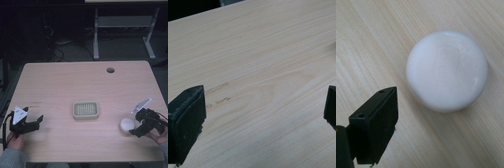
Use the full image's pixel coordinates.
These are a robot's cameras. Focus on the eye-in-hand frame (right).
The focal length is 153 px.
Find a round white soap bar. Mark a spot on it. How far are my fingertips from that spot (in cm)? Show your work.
Where the fingertips would meet: pixel (451, 92), depth ≈ 11.2 cm
Round white soap bar: pixel (447, 70), depth ≈ 11.4 cm
Ahead = object depth − fingertip depth = 11.4 − 11.2 = 0.2 cm
Right of the fingertips ≈ -0.3 cm
Down from the fingertips ≈ -1.7 cm
Distance = √(ahead² + right² + down²) = √(0.2² + (-0.3)² + (-1.7)²) = 1.7 cm
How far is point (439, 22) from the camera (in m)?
0.156
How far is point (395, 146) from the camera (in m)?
0.142
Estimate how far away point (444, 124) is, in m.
0.145
